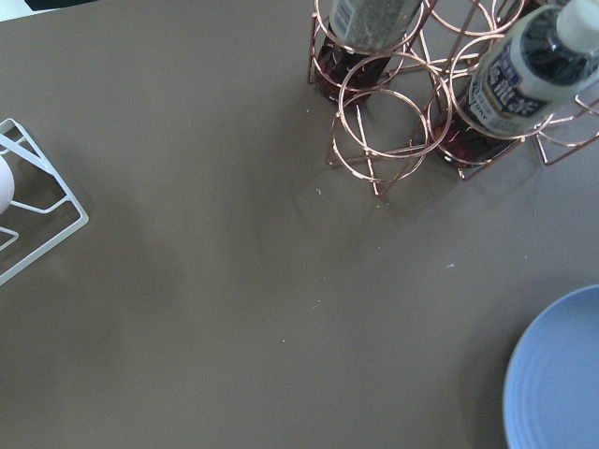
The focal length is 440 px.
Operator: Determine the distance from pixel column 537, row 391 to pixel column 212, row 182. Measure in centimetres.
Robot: 36.5 centimetres.
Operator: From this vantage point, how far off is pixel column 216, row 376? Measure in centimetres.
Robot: 39.7 centimetres.
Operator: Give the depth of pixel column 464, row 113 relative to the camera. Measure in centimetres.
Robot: 34.6 centimetres.
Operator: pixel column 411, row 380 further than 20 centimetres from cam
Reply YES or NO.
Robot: YES.
